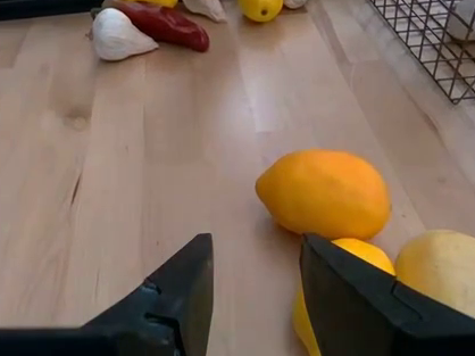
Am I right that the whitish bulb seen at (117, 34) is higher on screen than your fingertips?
Yes.

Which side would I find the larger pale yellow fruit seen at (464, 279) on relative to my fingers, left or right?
Confirmed: right.

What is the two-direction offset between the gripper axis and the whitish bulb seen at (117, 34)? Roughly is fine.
Move the gripper 111 mm to the left and 71 mm up.

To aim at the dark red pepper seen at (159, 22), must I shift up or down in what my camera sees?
Camera frame says up.

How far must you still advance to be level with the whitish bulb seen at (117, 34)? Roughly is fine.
About 298 mm, forward only.

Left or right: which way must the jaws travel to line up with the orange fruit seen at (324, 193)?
Hmm, right.

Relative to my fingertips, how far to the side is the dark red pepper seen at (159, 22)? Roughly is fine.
73 mm to the left, roughly.

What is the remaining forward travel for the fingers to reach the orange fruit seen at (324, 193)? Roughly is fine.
About 97 mm, forward only.

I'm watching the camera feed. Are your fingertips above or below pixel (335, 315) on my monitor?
The fingertips appear above pixel (335, 315) in the photo.

